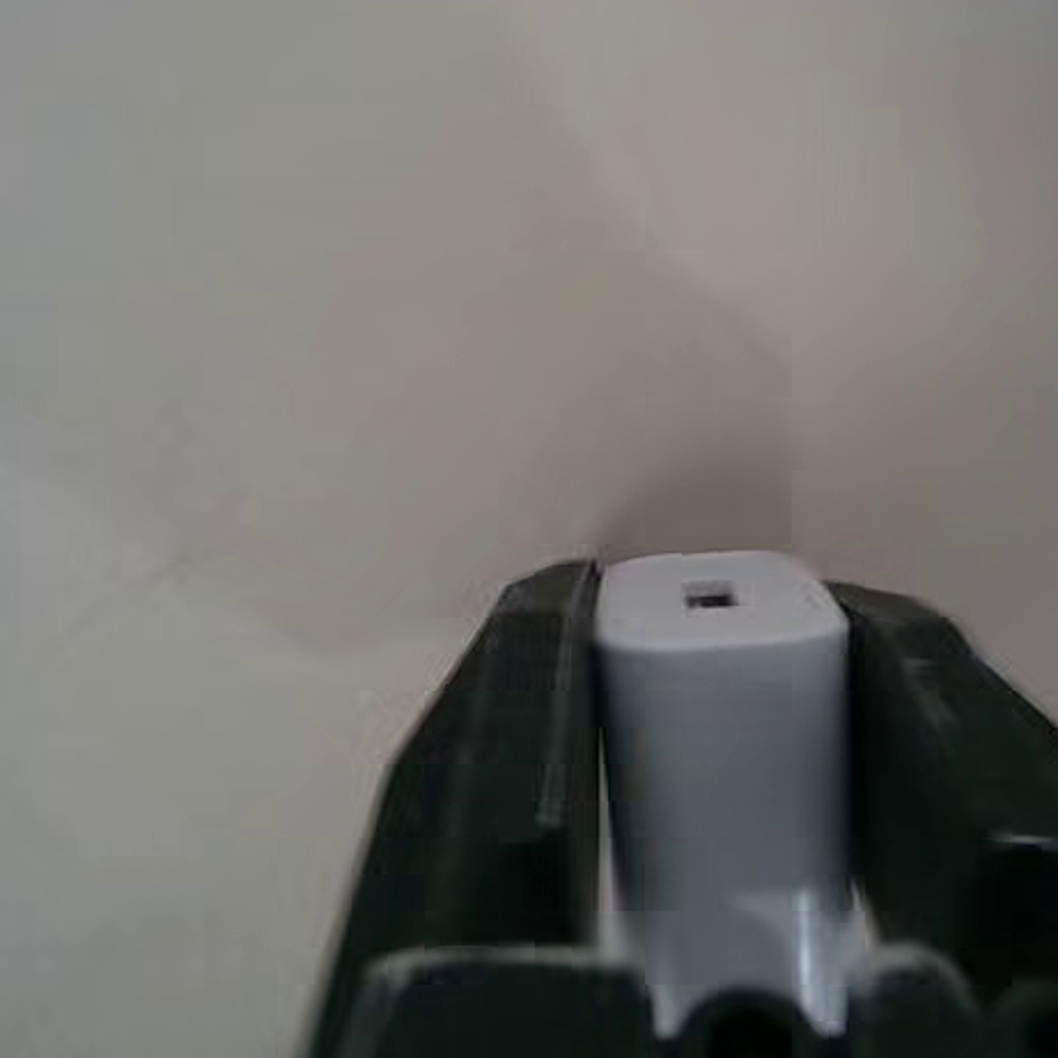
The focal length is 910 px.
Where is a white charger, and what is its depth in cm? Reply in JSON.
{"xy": [721, 714], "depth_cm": 7.7}
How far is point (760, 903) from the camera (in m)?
0.08
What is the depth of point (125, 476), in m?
0.10
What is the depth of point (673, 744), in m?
0.08
